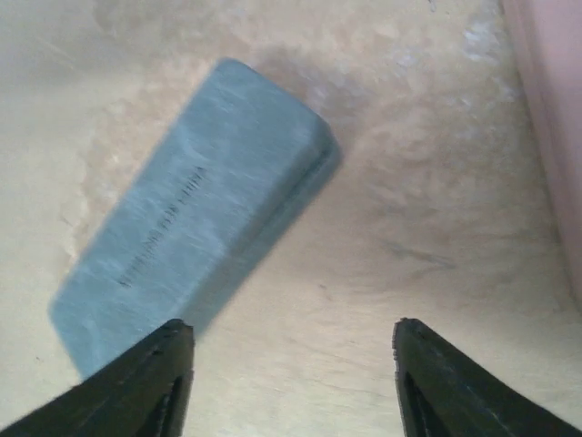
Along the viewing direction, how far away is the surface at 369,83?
16.6 cm
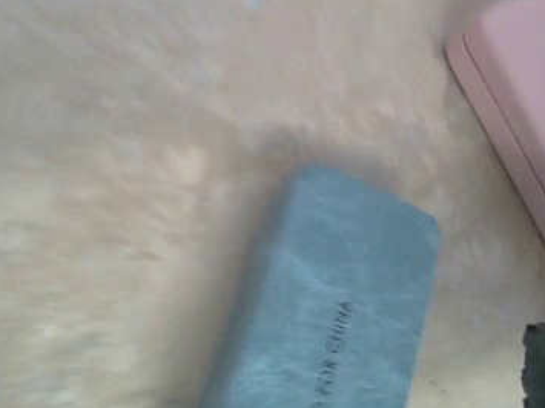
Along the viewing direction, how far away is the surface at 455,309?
27.6 cm
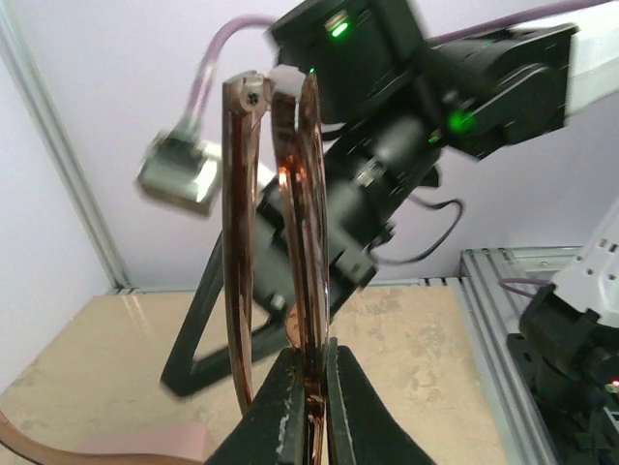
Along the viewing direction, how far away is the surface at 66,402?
54.3 cm
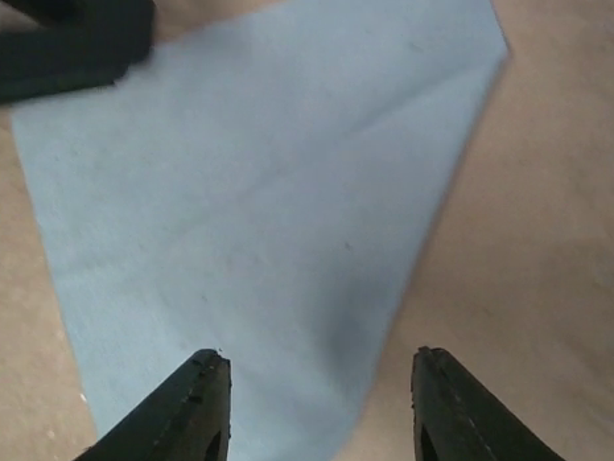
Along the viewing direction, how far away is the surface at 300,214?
13.7 cm
